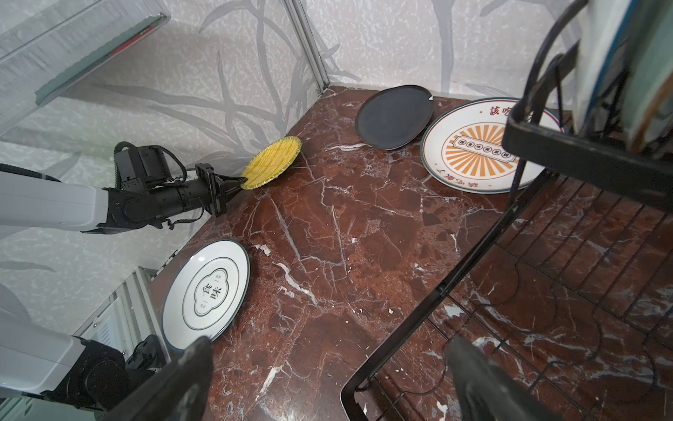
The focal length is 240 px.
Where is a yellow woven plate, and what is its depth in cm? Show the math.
Position in the image: (271, 167)
Opposite edges: (241, 187), (299, 138)
Span in the image = sqrt((299 - 241)^2 + (187 - 138)^2) = 76 px
Real span ≈ 17.8 cm
Distance = focal length * real span / span in the image = 240 * 17.8 / 76 = 56.2 cm
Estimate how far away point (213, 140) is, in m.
0.63
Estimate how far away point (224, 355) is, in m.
0.39
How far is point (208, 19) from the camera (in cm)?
53.0
